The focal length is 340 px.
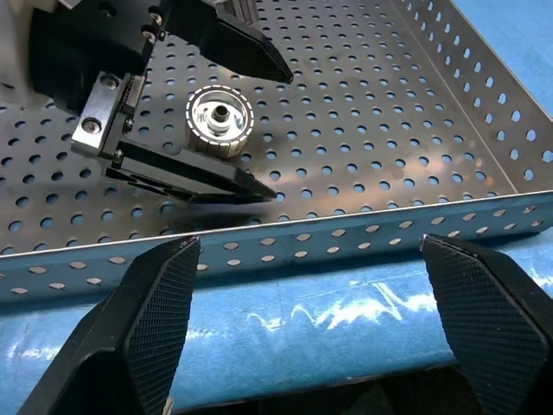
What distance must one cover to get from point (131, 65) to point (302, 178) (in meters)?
0.103

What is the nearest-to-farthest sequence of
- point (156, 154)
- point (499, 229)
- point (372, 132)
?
1. point (156, 154)
2. point (499, 229)
3. point (372, 132)

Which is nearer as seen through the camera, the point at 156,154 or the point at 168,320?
the point at 168,320

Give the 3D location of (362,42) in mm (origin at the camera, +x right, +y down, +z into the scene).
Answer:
(71, -129, 264)

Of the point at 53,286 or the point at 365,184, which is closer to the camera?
the point at 53,286

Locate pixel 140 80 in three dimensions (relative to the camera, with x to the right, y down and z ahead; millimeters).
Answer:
(-54, -53, 140)

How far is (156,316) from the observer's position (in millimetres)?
70

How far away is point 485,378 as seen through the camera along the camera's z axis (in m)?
0.072

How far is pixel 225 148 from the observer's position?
18.3 cm

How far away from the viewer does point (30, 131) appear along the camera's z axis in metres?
0.196

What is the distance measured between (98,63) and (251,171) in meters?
0.091

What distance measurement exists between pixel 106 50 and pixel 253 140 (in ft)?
0.319

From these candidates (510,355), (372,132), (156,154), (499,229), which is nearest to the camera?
(510,355)

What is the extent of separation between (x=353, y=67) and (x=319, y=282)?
165mm

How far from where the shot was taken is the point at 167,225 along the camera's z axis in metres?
0.173

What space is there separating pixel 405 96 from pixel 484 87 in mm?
46

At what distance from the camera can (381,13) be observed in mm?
289

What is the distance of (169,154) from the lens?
0.141m

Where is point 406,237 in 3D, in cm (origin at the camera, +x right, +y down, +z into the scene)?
(6.5, 1.4, 16.3)

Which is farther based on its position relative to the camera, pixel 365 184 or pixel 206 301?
pixel 365 184

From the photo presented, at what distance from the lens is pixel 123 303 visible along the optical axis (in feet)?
0.217

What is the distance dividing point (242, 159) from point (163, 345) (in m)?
0.138

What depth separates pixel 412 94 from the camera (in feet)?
0.758
